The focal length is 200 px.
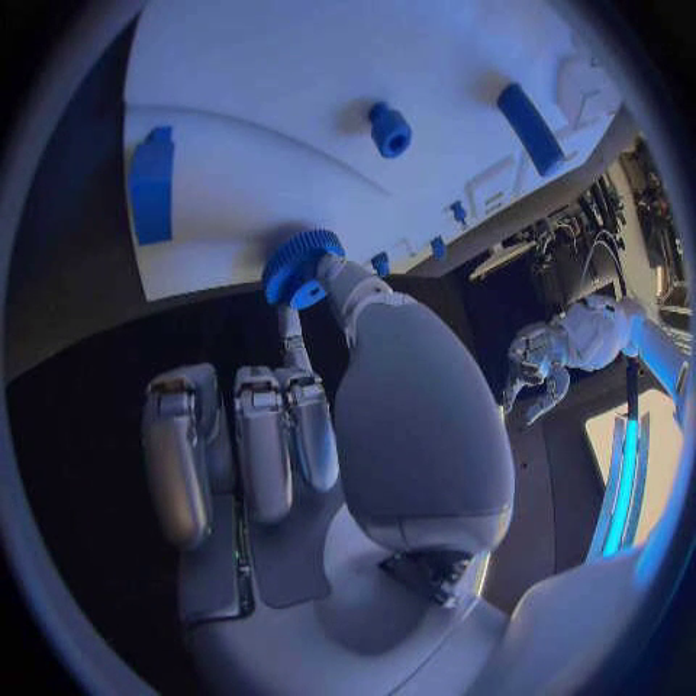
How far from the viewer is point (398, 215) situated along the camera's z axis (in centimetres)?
15.5

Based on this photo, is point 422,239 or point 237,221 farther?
point 422,239

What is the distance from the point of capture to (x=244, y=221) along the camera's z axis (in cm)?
8.9

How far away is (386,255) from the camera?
22.9cm

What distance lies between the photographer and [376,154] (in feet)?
0.237

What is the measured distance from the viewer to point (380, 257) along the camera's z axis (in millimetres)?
223

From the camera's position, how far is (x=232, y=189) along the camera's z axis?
0.068 meters

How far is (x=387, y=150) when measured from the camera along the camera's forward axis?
54 millimetres

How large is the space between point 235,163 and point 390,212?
0.125m

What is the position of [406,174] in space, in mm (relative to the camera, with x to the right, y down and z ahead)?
(39, -84, 99)

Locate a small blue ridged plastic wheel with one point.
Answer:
(302,267)

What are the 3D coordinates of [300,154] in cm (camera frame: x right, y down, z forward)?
(-1.8, -6.8, 6.9)

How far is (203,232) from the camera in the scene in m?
0.079

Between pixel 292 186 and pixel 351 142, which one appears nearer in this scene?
pixel 351 142

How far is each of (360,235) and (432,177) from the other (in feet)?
0.242

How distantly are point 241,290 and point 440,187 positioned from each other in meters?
0.182

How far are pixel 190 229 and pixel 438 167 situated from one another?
0.495 ft

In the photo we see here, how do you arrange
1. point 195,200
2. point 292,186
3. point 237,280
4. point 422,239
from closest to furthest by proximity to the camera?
1. point 195,200
2. point 292,186
3. point 237,280
4. point 422,239
